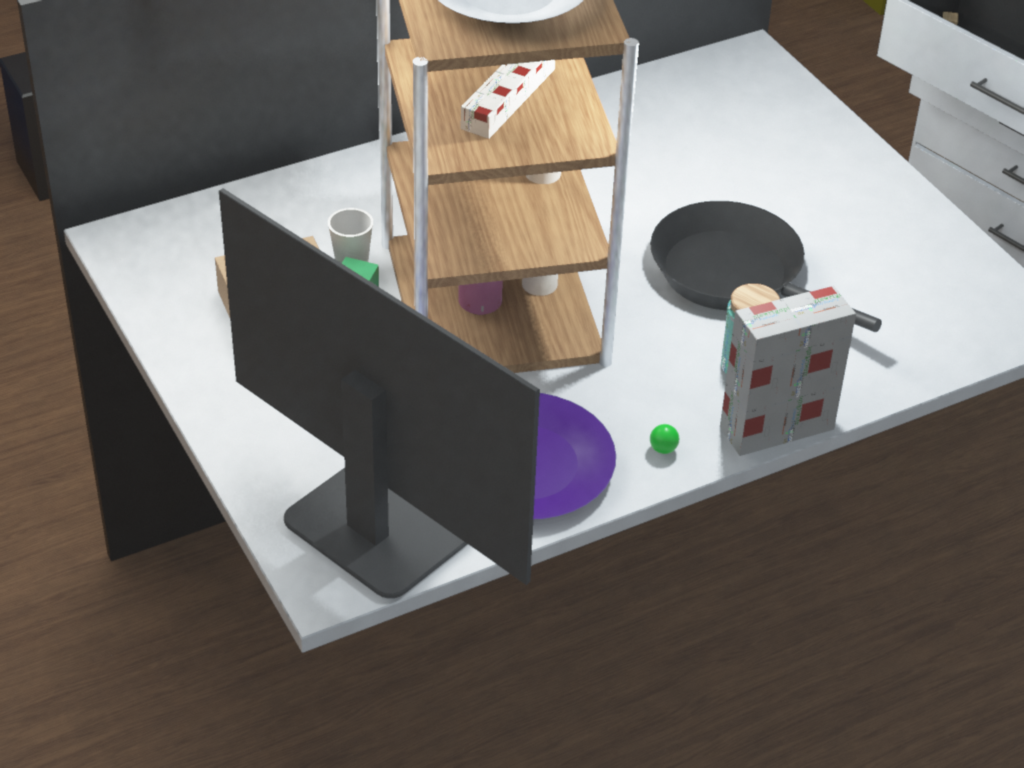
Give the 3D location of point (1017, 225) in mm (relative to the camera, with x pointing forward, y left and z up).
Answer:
(4125, -1031, 323)

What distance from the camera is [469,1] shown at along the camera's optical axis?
2.67 meters

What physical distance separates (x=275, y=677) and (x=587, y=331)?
943 mm

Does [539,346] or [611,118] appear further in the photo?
[611,118]

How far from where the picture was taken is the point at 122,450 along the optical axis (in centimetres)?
355.9

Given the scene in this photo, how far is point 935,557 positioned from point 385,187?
53.39 inches

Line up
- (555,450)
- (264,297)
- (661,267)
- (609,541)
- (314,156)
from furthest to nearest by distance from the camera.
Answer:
(609,541), (314,156), (661,267), (555,450), (264,297)

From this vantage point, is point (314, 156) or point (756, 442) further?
point (314, 156)

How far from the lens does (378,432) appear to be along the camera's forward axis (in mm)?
2574

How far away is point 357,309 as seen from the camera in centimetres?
249.1

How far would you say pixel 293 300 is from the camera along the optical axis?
258.6cm

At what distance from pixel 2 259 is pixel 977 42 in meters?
2.08

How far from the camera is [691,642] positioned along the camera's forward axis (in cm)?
362.1

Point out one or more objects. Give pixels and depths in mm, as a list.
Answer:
- pan (730, 253): 3191 mm
- ball (664, 438): 2836 mm

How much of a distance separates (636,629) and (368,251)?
0.95 meters

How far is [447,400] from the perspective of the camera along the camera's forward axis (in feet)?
8.06

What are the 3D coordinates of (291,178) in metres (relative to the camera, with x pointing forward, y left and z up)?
(3.307, 0.361, 0.336)

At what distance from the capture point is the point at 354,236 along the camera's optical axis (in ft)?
10.04
